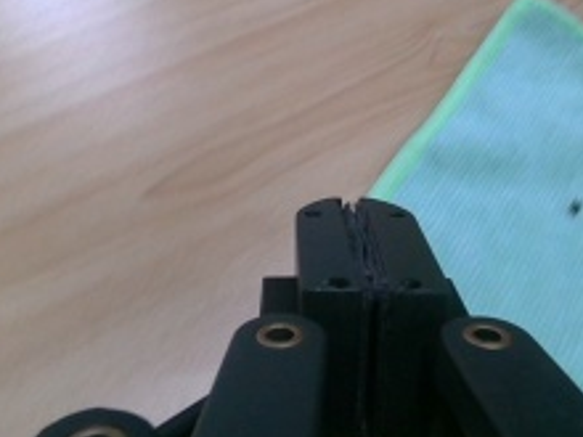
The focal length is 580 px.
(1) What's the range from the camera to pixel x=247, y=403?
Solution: 6.5 centimeters.
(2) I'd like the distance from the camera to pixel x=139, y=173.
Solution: Roughly 19.0 centimeters from the viewpoint.
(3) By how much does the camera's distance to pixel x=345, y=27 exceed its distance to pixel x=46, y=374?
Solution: About 9.2 centimeters further away.
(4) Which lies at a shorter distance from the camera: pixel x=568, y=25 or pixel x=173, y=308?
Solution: Pixel x=173, y=308 is closest.
